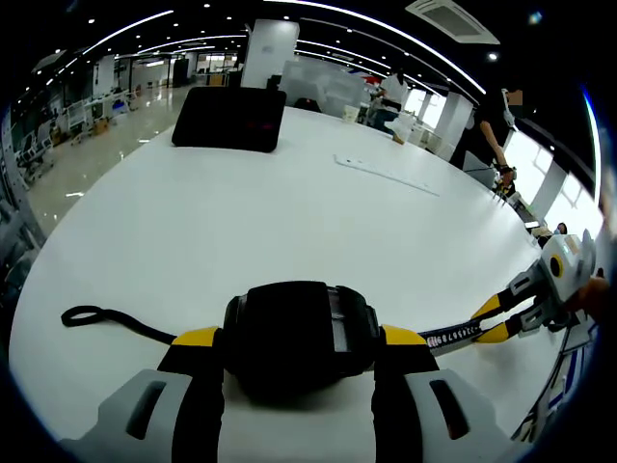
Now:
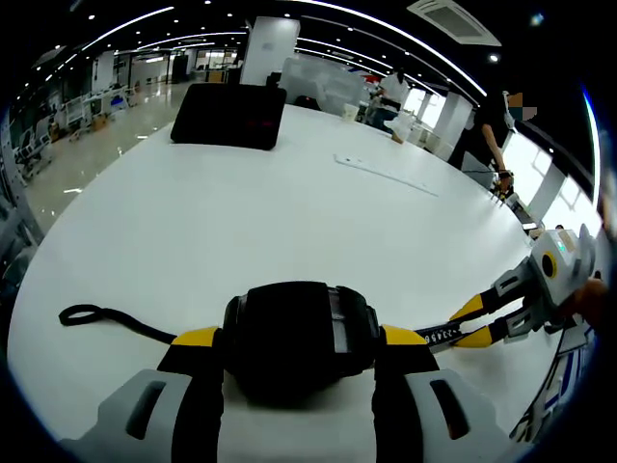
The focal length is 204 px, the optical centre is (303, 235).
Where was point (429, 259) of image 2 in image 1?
[430, 259]
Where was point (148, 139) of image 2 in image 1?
[150, 143]
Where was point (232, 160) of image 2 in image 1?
[233, 162]
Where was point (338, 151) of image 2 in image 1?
[339, 152]
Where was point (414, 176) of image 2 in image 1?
[414, 176]
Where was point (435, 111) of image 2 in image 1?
[435, 111]
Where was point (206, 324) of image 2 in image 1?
[207, 324]
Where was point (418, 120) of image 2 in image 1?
[419, 120]
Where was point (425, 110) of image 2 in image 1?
[426, 110]
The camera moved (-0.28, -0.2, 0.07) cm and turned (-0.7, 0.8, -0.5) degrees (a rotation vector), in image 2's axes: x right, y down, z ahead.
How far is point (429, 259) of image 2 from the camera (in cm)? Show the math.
Same point in image 1: (430, 259)
Lens distortion: too large to triangulate
Depth: about 26.4 cm
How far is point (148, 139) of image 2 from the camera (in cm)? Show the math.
Same point in image 1: (150, 143)
Lens distortion: too large to triangulate
Depth: about 34.1 cm
